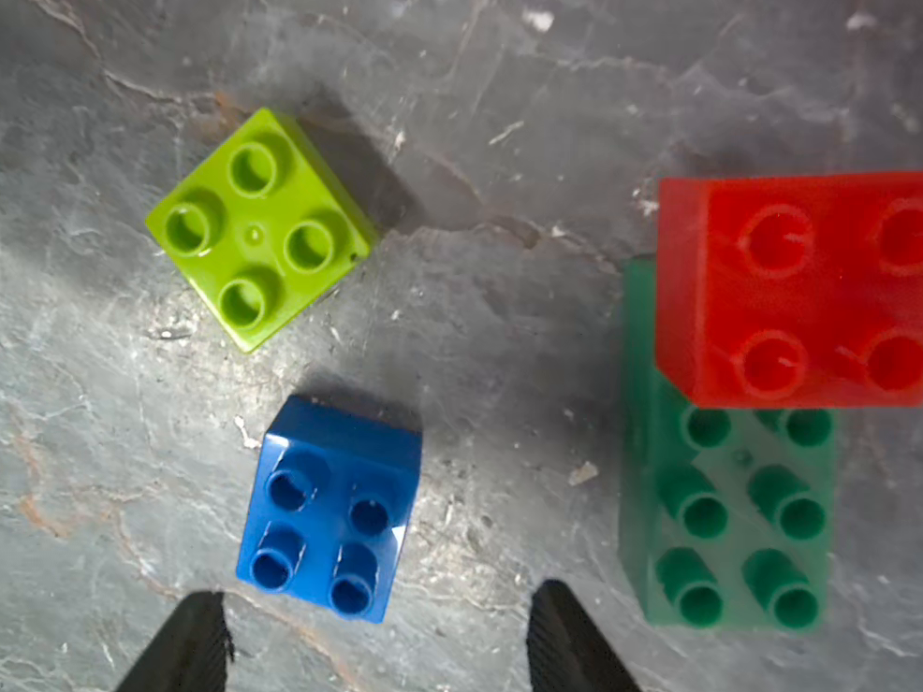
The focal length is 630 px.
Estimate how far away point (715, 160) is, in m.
0.124
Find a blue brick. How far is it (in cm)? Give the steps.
Location: (331, 502)
Opposite edges: (253, 489), (406, 529)
Span in pixels = √((406 − 253)² + (529 − 489)²) = 158 px
True span ≈ 3.1 cm
Depth = focal length × true span ÷ span in pixels = 630 × 3.1 ÷ 158 = 12.4 cm
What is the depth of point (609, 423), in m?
0.135
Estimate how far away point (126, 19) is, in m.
0.133
